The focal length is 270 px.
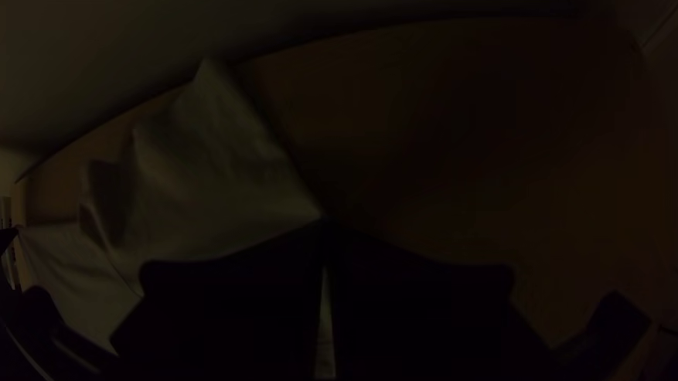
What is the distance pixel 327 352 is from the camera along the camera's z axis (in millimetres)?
106

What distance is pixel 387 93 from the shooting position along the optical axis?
0.12 m

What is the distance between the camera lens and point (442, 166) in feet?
0.39

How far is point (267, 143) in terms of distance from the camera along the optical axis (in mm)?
119

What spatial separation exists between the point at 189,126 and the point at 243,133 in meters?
0.04

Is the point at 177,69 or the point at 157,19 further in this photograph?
the point at 177,69

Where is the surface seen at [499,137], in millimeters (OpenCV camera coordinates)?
(80, -23, 113)

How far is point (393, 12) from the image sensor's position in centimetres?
14.3

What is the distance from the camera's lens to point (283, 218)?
114mm

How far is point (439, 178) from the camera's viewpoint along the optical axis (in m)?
0.12

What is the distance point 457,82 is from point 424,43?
28 millimetres

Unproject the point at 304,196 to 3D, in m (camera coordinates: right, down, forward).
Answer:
(-0.016, 0.003, 0.120)

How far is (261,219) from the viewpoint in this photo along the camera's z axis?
0.12m

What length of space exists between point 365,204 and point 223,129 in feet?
0.26

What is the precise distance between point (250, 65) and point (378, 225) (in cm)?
11.0

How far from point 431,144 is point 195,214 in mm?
121

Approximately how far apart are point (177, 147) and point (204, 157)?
0.02m

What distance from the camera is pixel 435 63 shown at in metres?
0.12

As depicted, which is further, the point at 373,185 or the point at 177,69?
the point at 177,69

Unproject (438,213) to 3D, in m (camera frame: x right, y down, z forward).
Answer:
(0.046, 0.012, 0.117)

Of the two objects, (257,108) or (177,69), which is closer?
(257,108)
